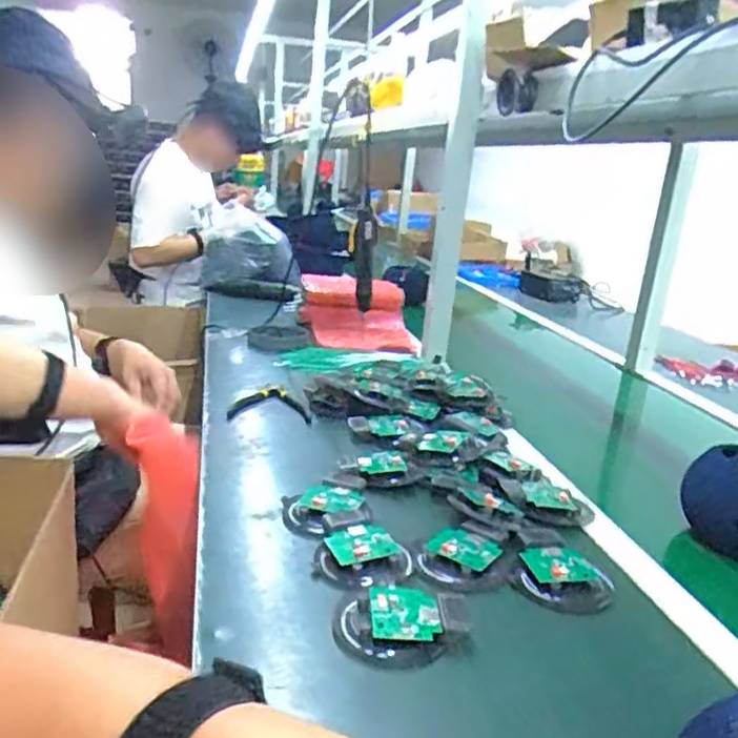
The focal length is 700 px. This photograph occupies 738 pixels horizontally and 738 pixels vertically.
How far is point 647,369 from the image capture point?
1368mm

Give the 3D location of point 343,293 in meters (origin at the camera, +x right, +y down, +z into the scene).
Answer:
(-0.055, -0.159, 1.473)

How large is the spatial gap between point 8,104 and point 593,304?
1.594m

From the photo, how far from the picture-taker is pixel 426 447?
0.846 m

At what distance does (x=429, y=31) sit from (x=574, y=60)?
1.692 metres

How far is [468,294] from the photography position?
223.9 centimetres

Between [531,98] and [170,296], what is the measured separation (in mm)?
1378

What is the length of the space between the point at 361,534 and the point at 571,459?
0.977m

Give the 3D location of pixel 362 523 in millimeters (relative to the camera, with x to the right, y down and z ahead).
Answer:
(-7, 152, 685)

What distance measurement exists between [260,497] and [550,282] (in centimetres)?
152.7

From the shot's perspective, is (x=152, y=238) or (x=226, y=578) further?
(x=152, y=238)

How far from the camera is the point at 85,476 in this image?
1034 millimetres

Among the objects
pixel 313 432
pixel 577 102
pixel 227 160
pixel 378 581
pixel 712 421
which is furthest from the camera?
pixel 227 160

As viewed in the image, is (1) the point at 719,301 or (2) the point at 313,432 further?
(1) the point at 719,301

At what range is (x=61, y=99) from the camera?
927 millimetres

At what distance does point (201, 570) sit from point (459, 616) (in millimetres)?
238

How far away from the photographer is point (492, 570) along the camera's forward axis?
2.092ft

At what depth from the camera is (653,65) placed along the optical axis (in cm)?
64.2

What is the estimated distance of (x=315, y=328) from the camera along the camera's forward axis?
1517 mm

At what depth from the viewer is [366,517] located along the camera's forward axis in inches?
27.78

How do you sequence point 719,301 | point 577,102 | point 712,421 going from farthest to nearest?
point 719,301, point 712,421, point 577,102

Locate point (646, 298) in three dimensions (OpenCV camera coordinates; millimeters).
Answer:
(545, -140, 1368)

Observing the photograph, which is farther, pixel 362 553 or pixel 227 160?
pixel 227 160
